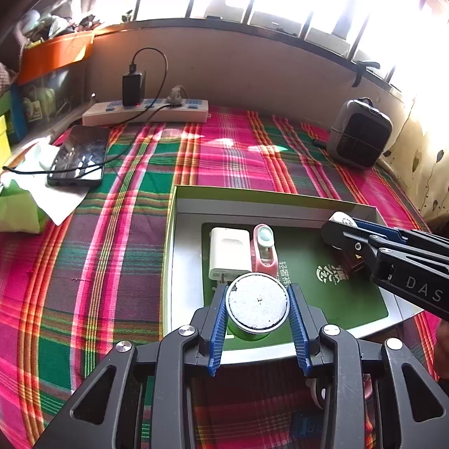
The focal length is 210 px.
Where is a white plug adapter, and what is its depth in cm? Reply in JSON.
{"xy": [229, 252], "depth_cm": 16.5}
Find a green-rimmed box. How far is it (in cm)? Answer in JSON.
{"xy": [274, 202], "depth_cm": 21.1}
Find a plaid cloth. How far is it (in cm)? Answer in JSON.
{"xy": [119, 242], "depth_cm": 16.5}
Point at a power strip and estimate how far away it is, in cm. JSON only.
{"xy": [146, 112], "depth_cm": 30.0}
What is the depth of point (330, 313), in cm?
17.5
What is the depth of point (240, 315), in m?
0.096
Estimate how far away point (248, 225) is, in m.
0.216
